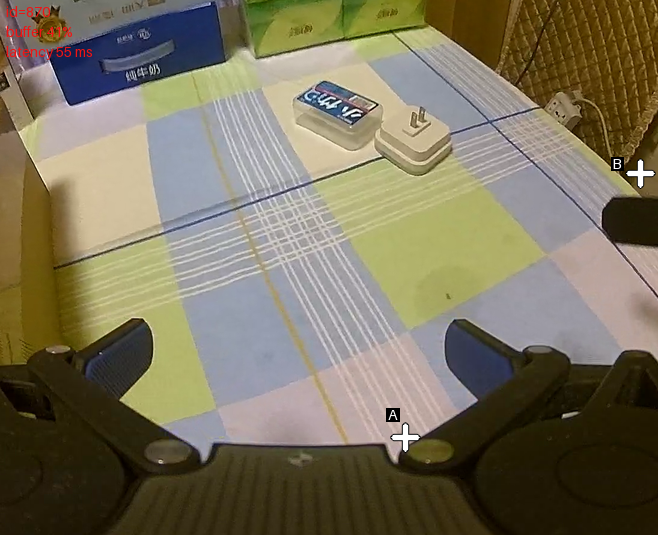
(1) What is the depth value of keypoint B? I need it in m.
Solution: 0.828
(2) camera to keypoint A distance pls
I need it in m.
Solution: 0.280
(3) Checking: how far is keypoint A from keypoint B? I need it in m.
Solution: 0.914
